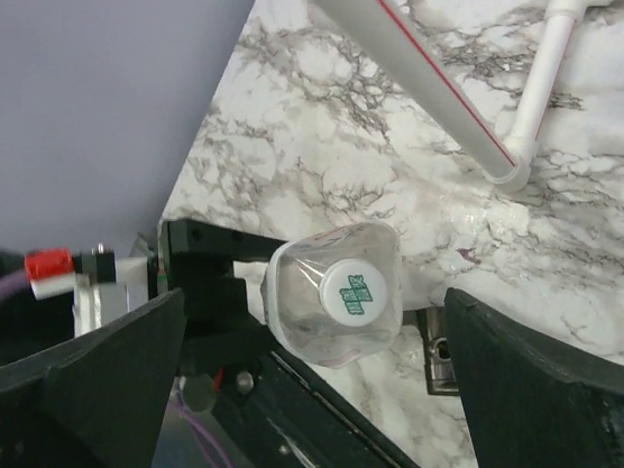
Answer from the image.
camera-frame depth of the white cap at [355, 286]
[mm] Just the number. 195
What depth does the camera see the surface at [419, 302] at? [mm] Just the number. 462
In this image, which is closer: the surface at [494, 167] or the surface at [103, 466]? surface at [103, 466]
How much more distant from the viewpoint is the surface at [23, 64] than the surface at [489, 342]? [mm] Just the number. 494
